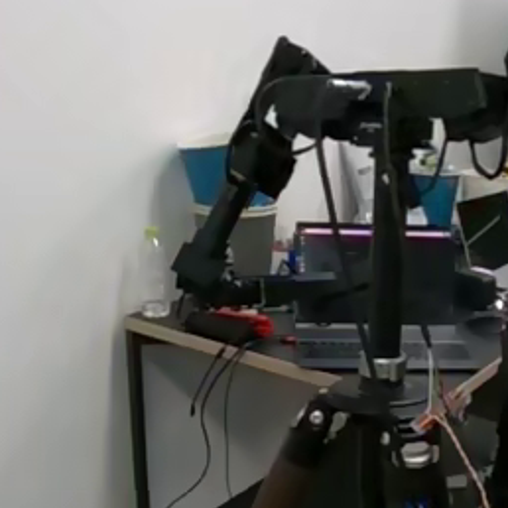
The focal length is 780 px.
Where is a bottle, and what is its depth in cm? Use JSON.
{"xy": [152, 270], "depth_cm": 179.1}
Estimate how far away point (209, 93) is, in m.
1.844
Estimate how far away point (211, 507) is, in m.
2.208
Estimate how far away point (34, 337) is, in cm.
158.9
